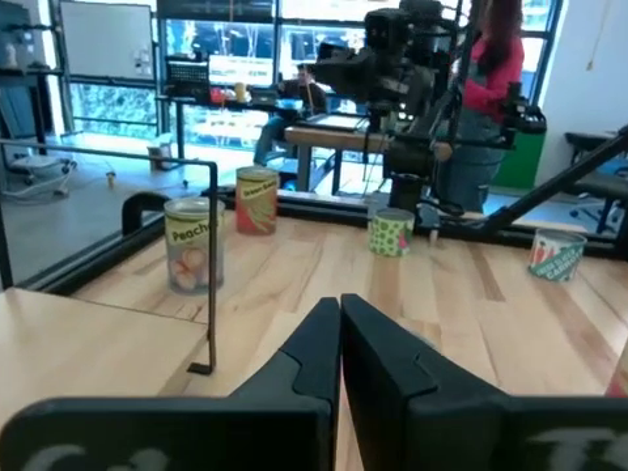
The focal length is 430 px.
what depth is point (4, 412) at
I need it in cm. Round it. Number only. 24
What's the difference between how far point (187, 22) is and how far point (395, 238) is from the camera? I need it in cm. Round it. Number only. 323
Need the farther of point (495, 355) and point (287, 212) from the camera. point (287, 212)
